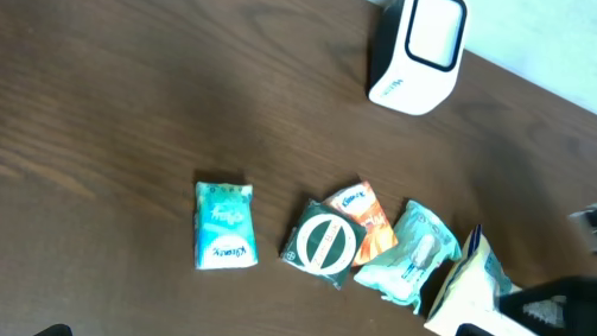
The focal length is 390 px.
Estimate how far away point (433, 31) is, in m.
0.422
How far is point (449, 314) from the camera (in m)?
0.398
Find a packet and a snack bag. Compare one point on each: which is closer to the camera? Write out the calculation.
Packet: pixel (226, 241), depth ~ 33.0 cm
Snack bag: pixel (394, 274), depth ~ 37.9 cm
Depths: 33.0 < 37.9
Answer: packet
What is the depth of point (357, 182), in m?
0.432
